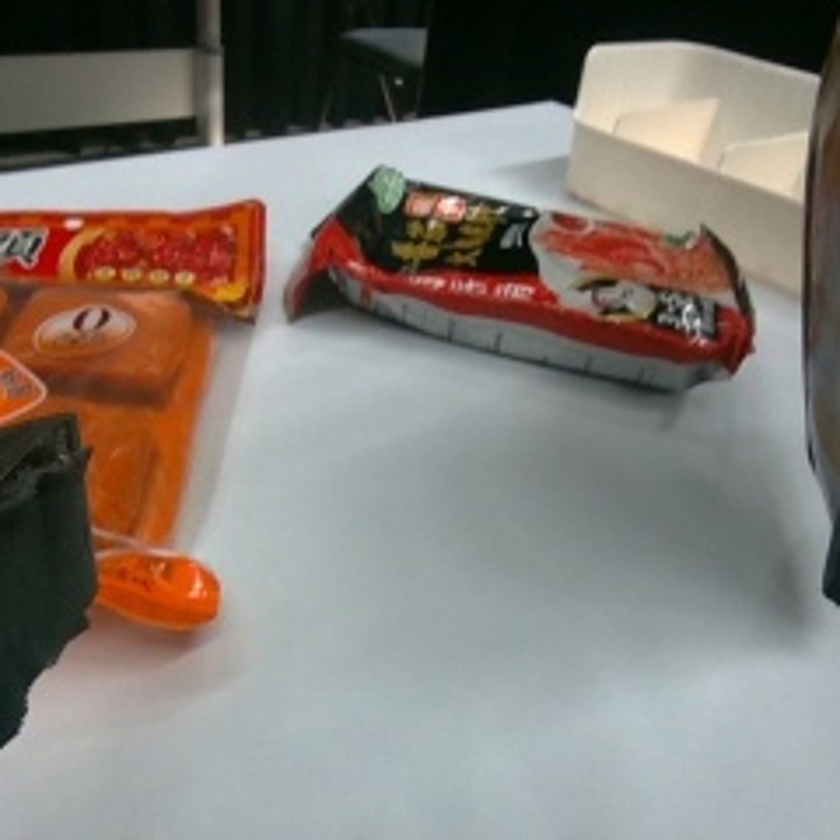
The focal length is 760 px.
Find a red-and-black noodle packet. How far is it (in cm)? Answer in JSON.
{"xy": [540, 267], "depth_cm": 35.2}
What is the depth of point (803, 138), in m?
0.48
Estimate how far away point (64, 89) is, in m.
1.63
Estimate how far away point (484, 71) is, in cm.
148.4
